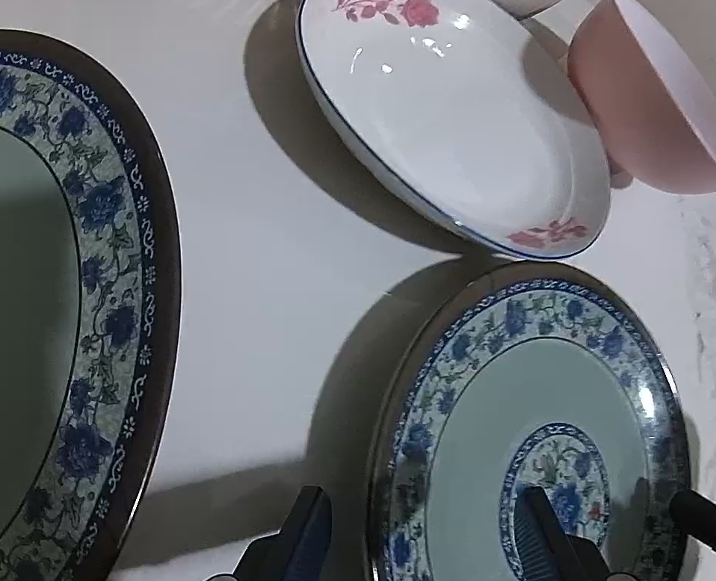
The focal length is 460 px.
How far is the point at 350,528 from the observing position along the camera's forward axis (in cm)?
12.9

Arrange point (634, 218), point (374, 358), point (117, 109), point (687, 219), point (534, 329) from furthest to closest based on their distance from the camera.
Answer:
point (687, 219), point (634, 218), point (534, 329), point (374, 358), point (117, 109)

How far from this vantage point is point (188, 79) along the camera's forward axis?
157mm

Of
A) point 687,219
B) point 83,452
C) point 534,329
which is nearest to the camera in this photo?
point 83,452

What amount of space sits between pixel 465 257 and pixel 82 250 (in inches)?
5.60

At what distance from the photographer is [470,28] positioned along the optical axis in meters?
0.227

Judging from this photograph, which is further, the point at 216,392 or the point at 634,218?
the point at 634,218

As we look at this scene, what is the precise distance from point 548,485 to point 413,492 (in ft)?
0.231

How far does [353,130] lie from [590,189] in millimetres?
140

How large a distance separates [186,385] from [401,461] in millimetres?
66

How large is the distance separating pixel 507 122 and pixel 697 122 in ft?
0.607

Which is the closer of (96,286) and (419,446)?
(96,286)

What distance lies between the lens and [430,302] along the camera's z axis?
0.560 ft

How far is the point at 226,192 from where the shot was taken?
14.9 centimetres

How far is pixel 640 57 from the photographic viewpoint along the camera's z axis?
0.184 m

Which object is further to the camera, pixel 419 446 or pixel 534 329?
pixel 534 329

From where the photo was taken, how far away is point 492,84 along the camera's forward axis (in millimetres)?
233

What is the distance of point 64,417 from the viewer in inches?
3.90

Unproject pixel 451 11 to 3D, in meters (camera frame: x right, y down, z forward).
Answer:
(0.044, -0.159, 0.221)

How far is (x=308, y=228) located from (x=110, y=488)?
4.06 inches

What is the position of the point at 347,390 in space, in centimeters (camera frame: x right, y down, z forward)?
(-0.3, 3.2, 14.5)

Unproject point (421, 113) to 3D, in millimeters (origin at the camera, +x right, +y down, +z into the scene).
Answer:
(27, -85, 205)

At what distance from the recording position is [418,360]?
0.135 meters
